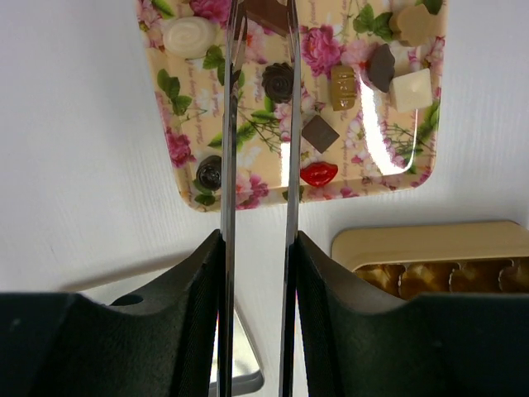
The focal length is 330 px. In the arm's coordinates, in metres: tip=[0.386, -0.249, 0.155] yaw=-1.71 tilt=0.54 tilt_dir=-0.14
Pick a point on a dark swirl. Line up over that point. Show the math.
Dark swirl: at (278, 74)
Spot straight below the gripper: (259, 168)
Offset right in the image ≈ 0.014 m
Offset up in the image ≈ 0.075 m
Image right, in the arm's axes = (cos(yaw), sin(yaw)) = (cos(-1.71), sin(-1.71)) = (-0.139, -0.990)
Image up, in the arm's axes = (-sin(yaw), cos(yaw)) = (0.990, -0.139)
Move = offset right * image right + offset up * image up = 0.014 * (-0.139, -0.990) + 0.075 * (0.990, -0.139) = (0.072, -0.024) m
Goal = tip + move = (0.386, -0.249) + (0.072, -0.024) = (0.458, -0.273) m
Distance to move = sqrt(0.072^2 + (-0.024)^2) = 0.076 m
Already lined up (within 0.02 m)? 0.076 >= 0.02, so no
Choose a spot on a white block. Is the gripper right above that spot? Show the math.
White block: at (410, 90)
Spot straight below the gripper: (259, 168)
Offset right in the image ≈ 0.112 m
Offset up in the image ≈ 0.064 m
Image right, in the arm's axes = (cos(yaw), sin(yaw)) = (cos(-1.71), sin(-1.71)) = (-0.139, -0.990)
Image up, in the arm's axes = (-sin(yaw), cos(yaw)) = (0.990, -0.139)
Move = offset right * image right + offset up * image up = 0.112 * (-0.139, -0.990) + 0.064 * (0.990, -0.139) = (0.048, -0.120) m
Goal = tip + move = (0.386, -0.249) + (0.048, -0.120) = (0.434, -0.369) m
Distance to move = sqrt(0.048^2 + (-0.120)^2) = 0.129 m
Lined up (within 0.02 m)? 0.129 >= 0.02, so no
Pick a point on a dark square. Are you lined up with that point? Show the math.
Dark square: at (318, 132)
Spot straight below the gripper: (259, 168)
Offset right in the image ≈ 0.046 m
Offset up in the image ≈ 0.034 m
Image right, in the arm's axes = (cos(yaw), sin(yaw)) = (cos(-1.71), sin(-1.71)) = (-0.139, -0.990)
Image up, in the arm's axes = (-sin(yaw), cos(yaw)) = (0.990, -0.139)
Move = offset right * image right + offset up * image up = 0.046 * (-0.139, -0.990) + 0.034 * (0.990, -0.139) = (0.027, -0.050) m
Goal = tip + move = (0.386, -0.249) + (0.027, -0.050) = (0.413, -0.299) m
Distance to move = sqrt(0.027^2 + (-0.050)^2) = 0.057 m
Lined up (within 0.02 m)? 0.057 >= 0.02, so no
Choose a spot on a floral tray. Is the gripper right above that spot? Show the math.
Floral tray: at (383, 153)
Spot straight below the gripper: (259, 168)
Offset right in the image ≈ 0.104 m
Offset up in the image ≈ 0.014 m
Image right, in the arm's axes = (cos(yaw), sin(yaw)) = (cos(-1.71), sin(-1.71)) = (-0.139, -0.990)
Image up, in the arm's axes = (-sin(yaw), cos(yaw)) = (0.990, -0.139)
Move = offset right * image right + offset up * image up = 0.104 * (-0.139, -0.990) + 0.014 * (0.990, -0.139) = (-0.001, -0.105) m
Goal = tip + move = (0.386, -0.249) + (-0.001, -0.105) = (0.385, -0.354) m
Distance to move = sqrt((-0.001)^2 + (-0.105)^2) = 0.105 m
Lined up (within 0.02 m)? 0.105 >= 0.02, so no
